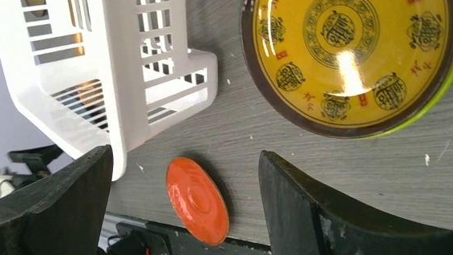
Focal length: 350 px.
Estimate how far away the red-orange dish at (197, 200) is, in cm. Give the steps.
Actual size ≈ 12.1 cm
Edges: (175, 158), (218, 244)
Size in the image = √((218 - 175)² + (244 - 158)²) = 96 px
Depth = focal length × actual size / size in the image = 350 × 12.1 / 96 = 44.1 cm
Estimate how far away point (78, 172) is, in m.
0.11
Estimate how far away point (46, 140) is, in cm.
87.8
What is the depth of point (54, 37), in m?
0.48
